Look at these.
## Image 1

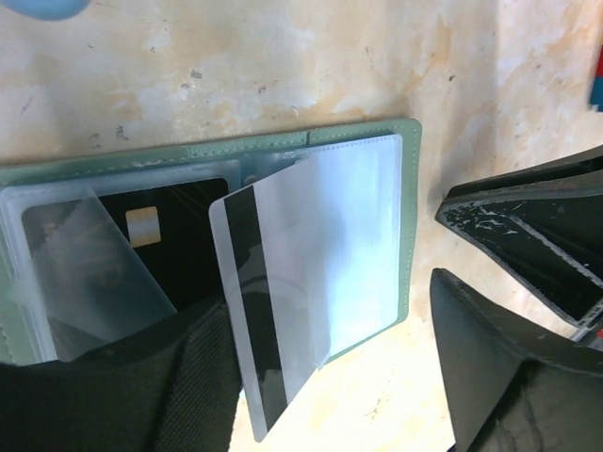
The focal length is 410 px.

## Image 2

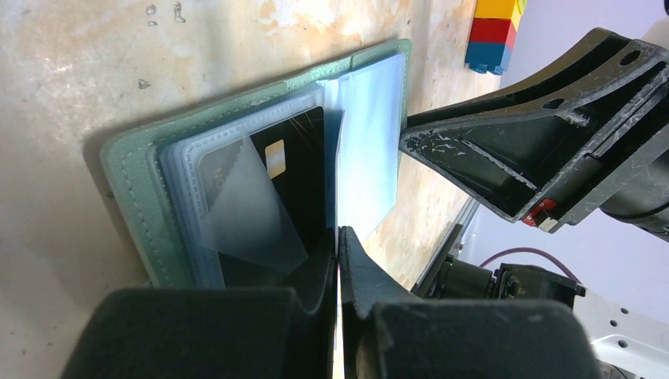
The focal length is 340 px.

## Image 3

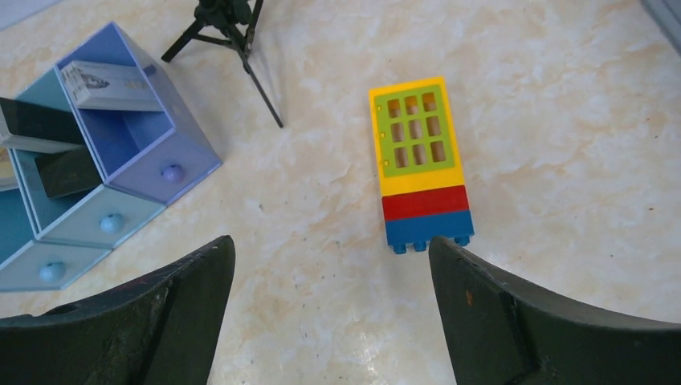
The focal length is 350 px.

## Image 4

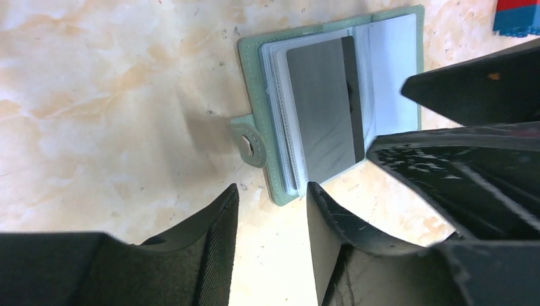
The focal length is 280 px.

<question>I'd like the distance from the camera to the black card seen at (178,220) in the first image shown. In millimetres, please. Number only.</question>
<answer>134</answer>
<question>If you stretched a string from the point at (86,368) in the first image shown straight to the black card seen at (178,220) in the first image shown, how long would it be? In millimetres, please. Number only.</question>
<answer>72</answer>
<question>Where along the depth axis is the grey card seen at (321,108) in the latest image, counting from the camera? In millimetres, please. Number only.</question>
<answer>170</answer>
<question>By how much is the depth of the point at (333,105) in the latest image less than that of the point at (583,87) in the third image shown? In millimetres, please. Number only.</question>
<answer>117</answer>
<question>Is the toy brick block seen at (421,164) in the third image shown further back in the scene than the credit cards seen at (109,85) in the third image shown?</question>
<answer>nope</answer>
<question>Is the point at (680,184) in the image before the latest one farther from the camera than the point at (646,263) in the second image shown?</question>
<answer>nope</answer>
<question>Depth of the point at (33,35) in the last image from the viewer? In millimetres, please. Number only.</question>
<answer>104</answer>
